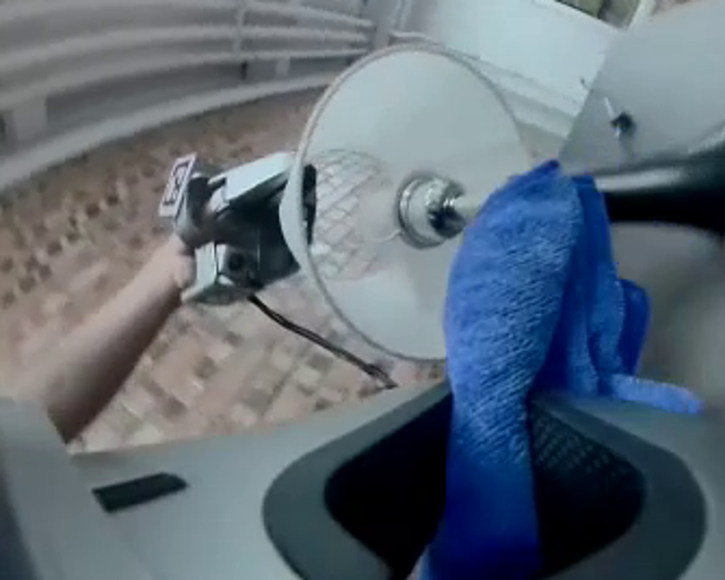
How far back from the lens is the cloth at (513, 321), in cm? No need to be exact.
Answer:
9 cm
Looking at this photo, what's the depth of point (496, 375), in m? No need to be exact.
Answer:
0.09 m
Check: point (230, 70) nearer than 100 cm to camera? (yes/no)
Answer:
no
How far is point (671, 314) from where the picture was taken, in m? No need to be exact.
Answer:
0.16 m
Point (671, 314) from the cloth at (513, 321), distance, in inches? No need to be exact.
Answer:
7 in
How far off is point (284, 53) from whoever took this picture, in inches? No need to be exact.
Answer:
78 in
